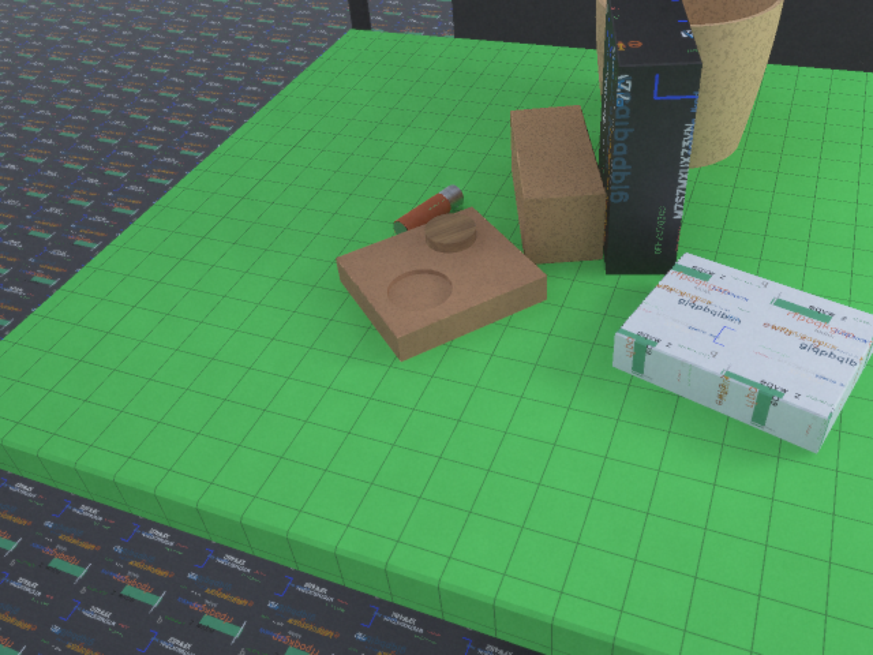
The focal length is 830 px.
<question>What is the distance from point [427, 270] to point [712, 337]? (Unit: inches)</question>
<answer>6.2 inches</answer>
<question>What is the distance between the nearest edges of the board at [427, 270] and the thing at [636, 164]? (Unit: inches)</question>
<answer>1.5 inches</answer>
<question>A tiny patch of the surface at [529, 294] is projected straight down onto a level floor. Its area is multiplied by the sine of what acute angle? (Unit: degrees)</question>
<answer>0 deg</answer>
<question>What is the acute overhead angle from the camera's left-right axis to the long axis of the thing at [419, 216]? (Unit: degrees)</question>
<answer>46 deg</answer>
